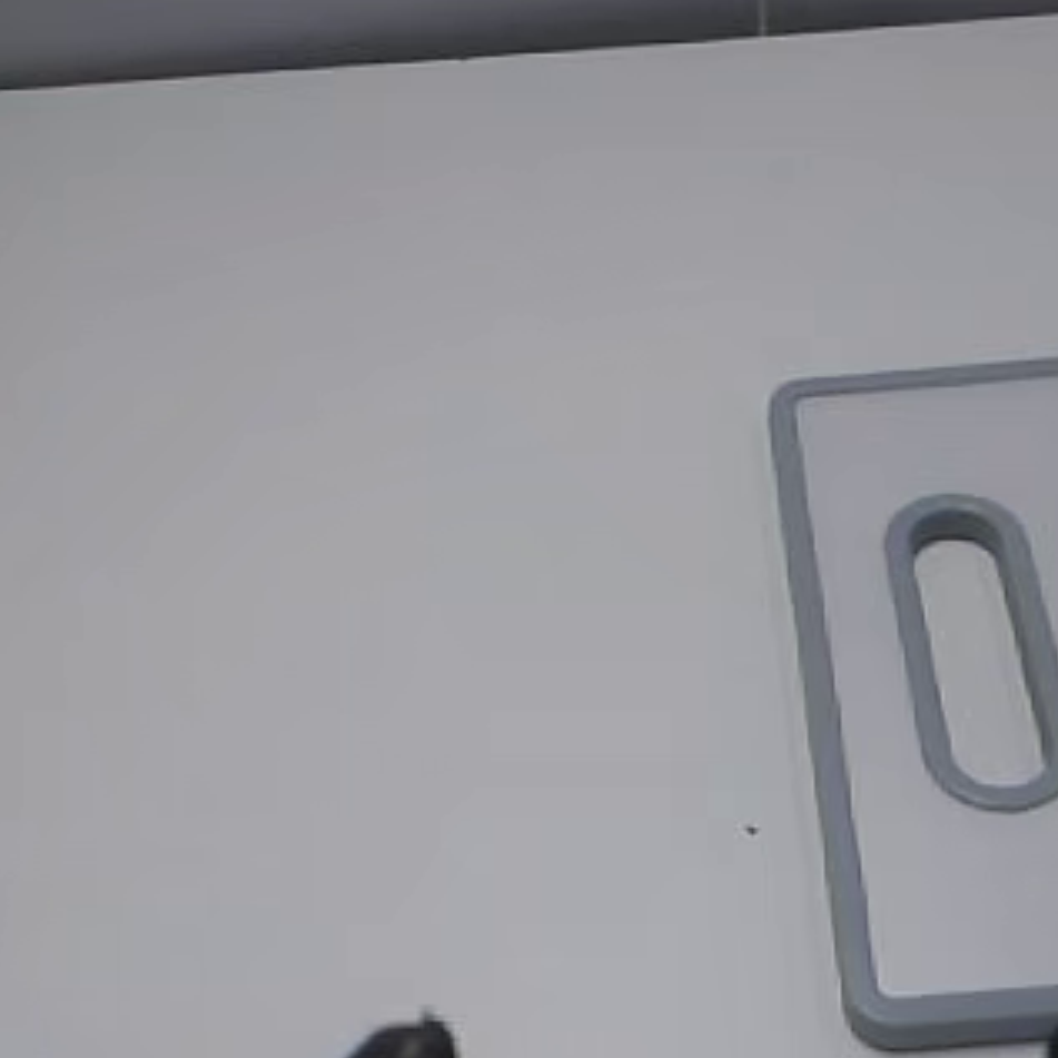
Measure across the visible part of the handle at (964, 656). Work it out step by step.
Actual span ≈ 3.9 cm
Edges: (907, 671), (1049, 634)
Span in the image = √((1049 - 907)² + (671 - 634)²) = 147 px
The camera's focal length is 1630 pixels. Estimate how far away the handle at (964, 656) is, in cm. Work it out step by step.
Distance from the camera = focal length × actual span / span in the image = 1630 × 3.9 / 147 = 43.2 cm
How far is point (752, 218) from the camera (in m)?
0.575
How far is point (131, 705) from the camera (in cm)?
44.8
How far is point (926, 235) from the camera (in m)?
0.562
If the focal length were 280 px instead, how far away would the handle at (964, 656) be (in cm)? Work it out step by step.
Distance from the camera = focal length × actual span / span in the image = 280 × 3.9 / 147 = 7.4 cm
